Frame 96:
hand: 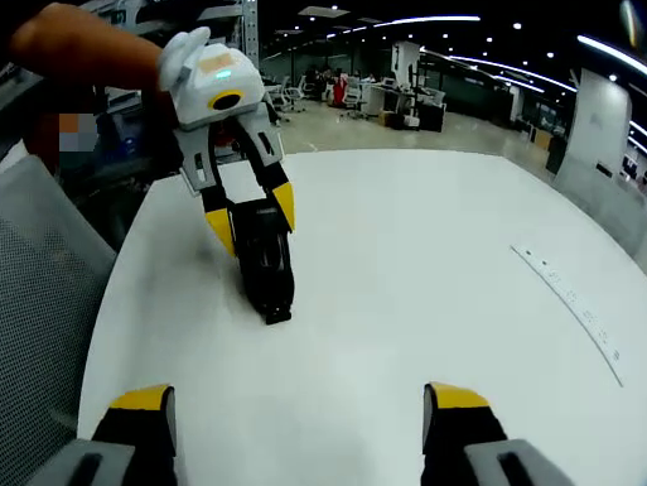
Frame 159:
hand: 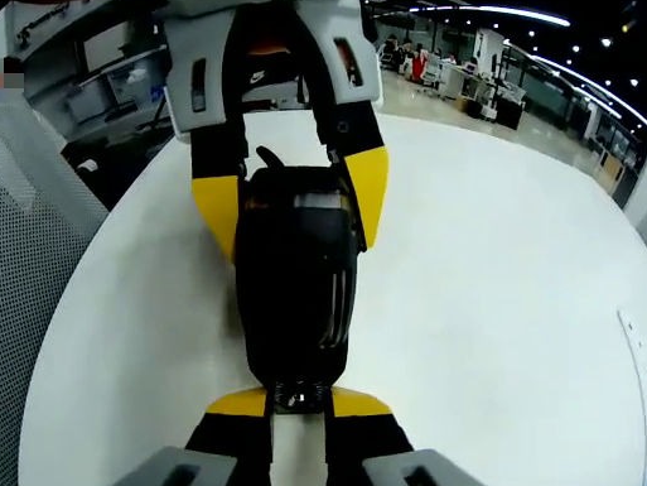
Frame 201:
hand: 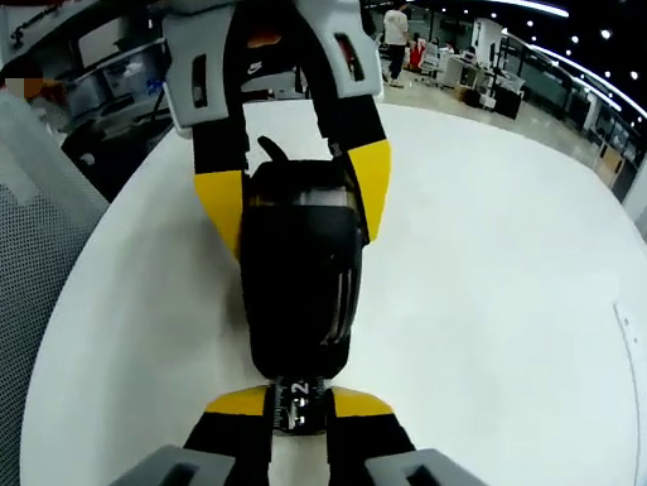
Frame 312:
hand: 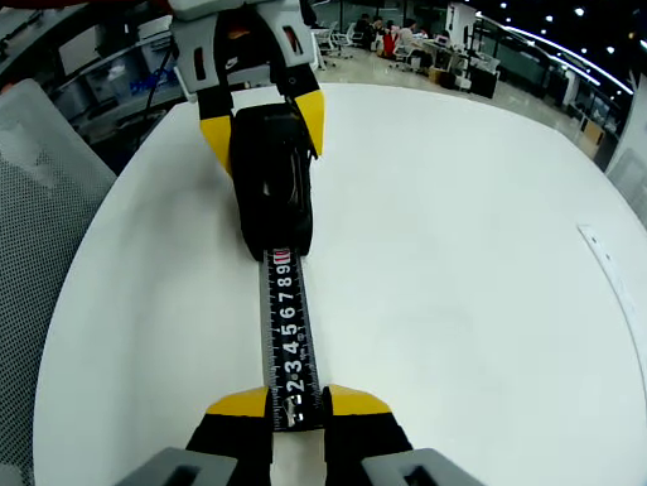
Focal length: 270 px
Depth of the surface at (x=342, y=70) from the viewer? around 3.480 m
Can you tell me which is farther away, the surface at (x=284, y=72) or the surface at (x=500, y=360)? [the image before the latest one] the surface at (x=284, y=72)
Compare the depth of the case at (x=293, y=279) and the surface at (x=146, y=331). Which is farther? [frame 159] the surface at (x=146, y=331)
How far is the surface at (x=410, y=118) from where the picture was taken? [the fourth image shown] around 0.374 m
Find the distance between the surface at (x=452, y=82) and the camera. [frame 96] around 4.740 m
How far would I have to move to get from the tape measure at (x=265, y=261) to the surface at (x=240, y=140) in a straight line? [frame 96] around 0.122 m
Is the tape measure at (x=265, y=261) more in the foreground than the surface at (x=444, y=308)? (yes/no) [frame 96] yes
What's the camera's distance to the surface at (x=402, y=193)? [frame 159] around 0.252 m
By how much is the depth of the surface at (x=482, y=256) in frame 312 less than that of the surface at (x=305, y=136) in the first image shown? 3.383 m
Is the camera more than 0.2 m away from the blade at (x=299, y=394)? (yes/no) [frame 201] no
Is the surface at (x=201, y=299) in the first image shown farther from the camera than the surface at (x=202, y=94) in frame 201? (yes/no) yes
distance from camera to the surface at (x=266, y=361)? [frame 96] around 0.199 m
